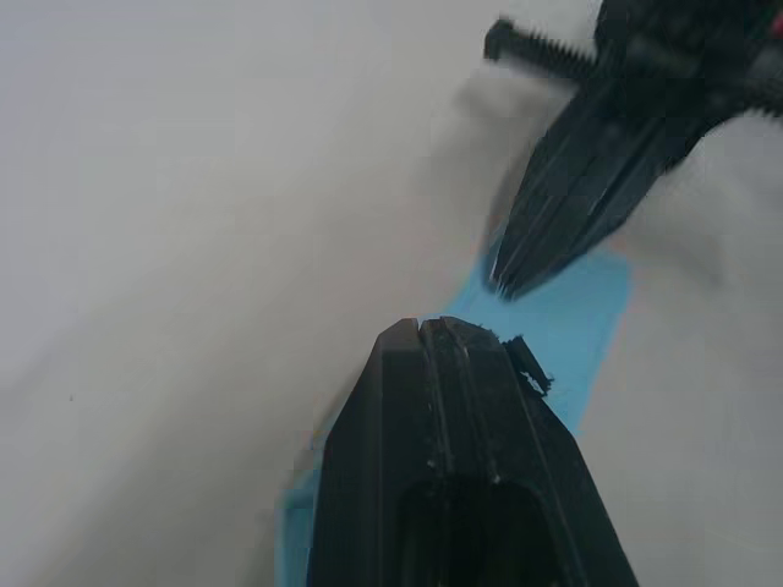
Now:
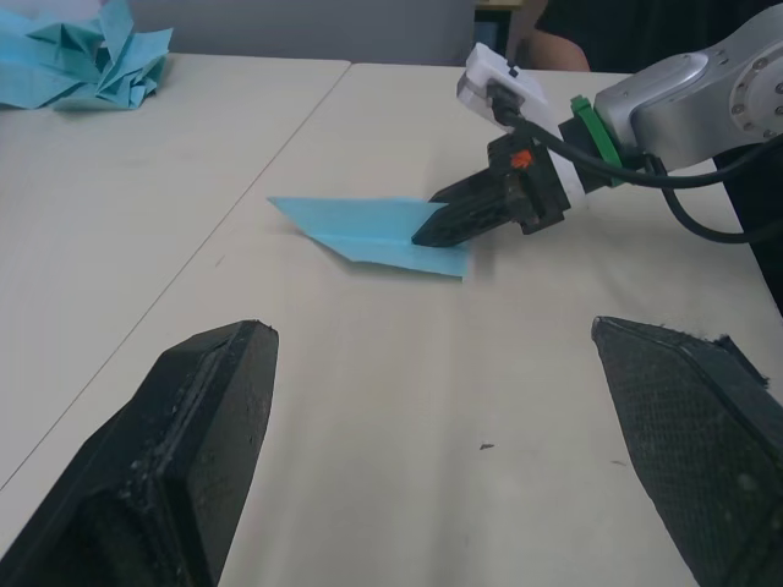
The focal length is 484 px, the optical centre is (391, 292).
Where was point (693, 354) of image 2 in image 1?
on the gripper
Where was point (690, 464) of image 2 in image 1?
on the gripper
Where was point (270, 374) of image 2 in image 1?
on the gripper
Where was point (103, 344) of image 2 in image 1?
out of view
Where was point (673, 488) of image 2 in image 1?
on the gripper
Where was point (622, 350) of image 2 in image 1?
on the gripper
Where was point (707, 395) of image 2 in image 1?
on the gripper
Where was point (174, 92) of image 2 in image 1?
out of view
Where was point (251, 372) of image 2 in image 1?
on the gripper
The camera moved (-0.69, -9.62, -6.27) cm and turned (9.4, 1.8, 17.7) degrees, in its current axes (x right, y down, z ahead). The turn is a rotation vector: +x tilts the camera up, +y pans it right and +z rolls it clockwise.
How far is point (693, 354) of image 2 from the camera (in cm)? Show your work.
In image 1: it moves with the camera, so can't triangulate
Depth ~ 7.2 cm
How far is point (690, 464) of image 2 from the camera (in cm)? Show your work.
In image 1: it moves with the camera, so can't triangulate
Depth ~ 6.9 cm
